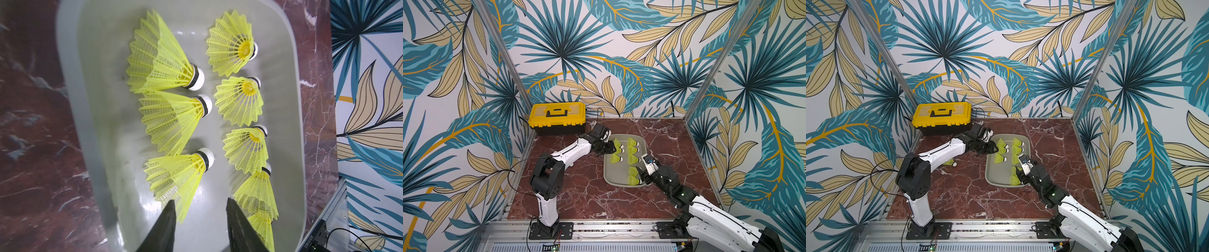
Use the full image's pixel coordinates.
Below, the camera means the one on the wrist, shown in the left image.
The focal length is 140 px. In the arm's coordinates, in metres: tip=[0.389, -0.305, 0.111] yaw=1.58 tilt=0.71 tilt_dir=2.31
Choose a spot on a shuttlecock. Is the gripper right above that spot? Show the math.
Shuttlecock: at (174, 179)
Where the gripper would land: (179, 185)
Offset right in the picture ≈ -0.005 m
Offset up in the picture ≈ 0.006 m
Picture right, in the arm's axes = (cos(yaw), sin(yaw)) = (cos(1.58), sin(1.58)) = (-0.009, 1.000)
Picture up, in the arm's axes = (-sin(yaw), cos(yaw)) = (-1.000, -0.009)
Move = offset right × picture right + offset up × picture up = -0.005 × (-0.009, 1.000) + 0.006 × (-1.000, -0.009) = (-0.006, -0.005) m
New position = tip + move = (0.389, -0.305) + (-0.006, -0.005) = (0.383, -0.310) m
Distance to move = √((-0.006)² + (-0.005)²) = 0.008 m
Lined up (within 0.02 m)? 0.008 < 0.02, so yes
